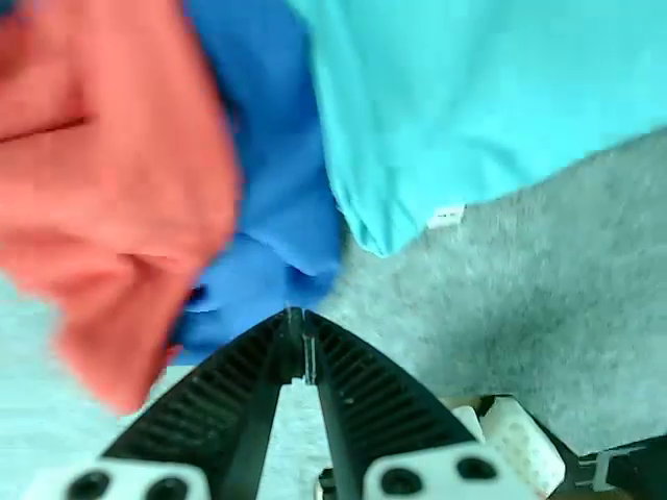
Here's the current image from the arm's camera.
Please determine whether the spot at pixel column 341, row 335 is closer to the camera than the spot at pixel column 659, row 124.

yes

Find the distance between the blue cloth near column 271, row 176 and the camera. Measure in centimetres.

The depth is 18.0 cm.

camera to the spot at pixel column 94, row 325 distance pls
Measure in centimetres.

18.7 cm.

